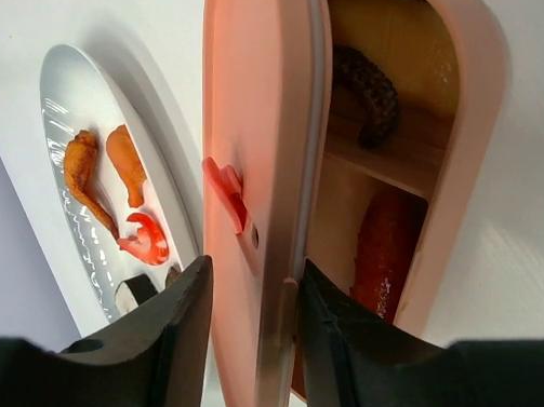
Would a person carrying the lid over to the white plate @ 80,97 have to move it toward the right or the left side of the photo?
Left
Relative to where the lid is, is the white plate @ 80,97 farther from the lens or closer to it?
Farther
